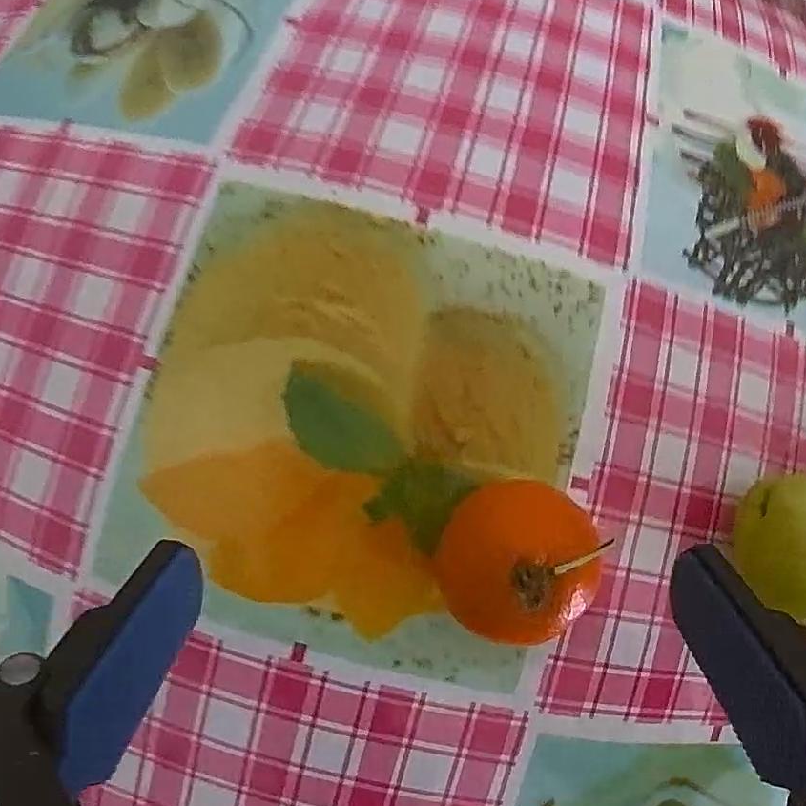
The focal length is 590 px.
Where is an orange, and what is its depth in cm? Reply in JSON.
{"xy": [509, 532], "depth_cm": 11.7}
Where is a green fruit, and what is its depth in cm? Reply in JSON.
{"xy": [801, 546], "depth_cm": 12.1}
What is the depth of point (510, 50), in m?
0.18
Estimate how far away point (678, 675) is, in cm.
14.1
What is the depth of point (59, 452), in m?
0.14
